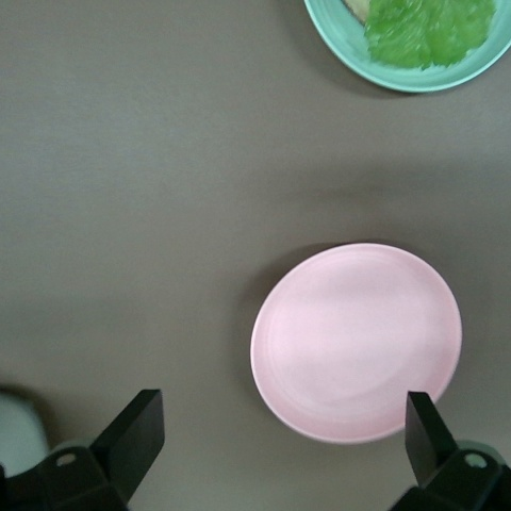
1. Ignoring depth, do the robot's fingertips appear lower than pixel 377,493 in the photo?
no
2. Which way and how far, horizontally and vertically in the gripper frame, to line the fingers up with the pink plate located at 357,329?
right 56 millimetres / down 26 millimetres
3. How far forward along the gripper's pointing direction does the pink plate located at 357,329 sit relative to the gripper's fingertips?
234 millimetres
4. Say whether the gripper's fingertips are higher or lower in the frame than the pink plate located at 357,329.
lower
